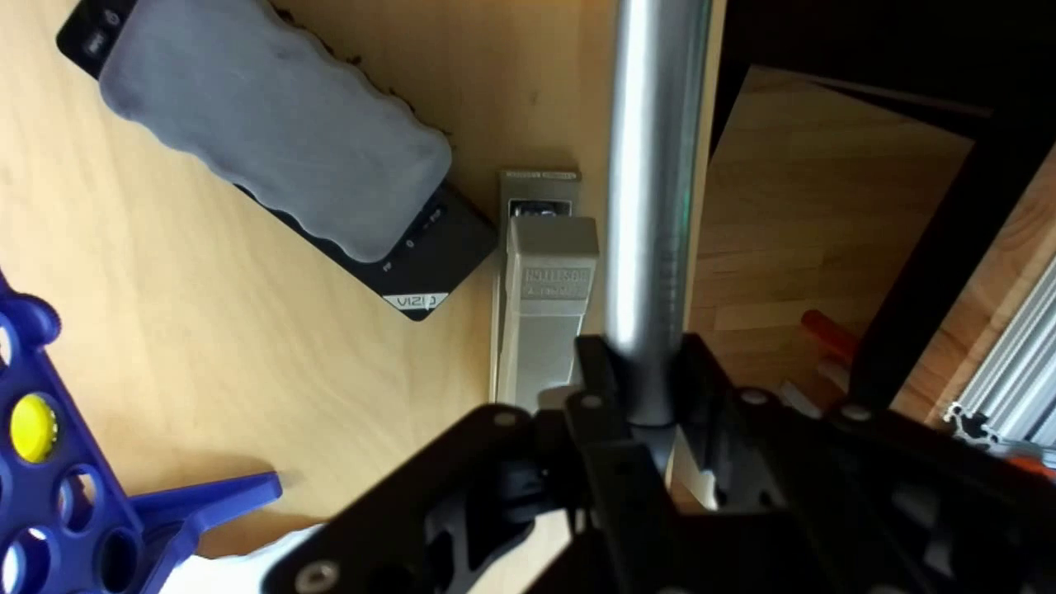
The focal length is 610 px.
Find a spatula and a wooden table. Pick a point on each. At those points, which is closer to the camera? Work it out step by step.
Spatula: at (657, 181), depth ≈ 13.8 cm
Wooden table: at (354, 354), depth ≈ 29.6 cm
Compare the depths: 13.8 < 29.6
Answer: spatula
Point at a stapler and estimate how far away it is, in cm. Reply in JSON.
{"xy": [548, 305], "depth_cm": 23.4}
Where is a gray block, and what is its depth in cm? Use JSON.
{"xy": [276, 123], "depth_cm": 20.7}
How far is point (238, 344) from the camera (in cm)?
28.7
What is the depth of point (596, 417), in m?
0.121
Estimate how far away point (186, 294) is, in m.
0.274
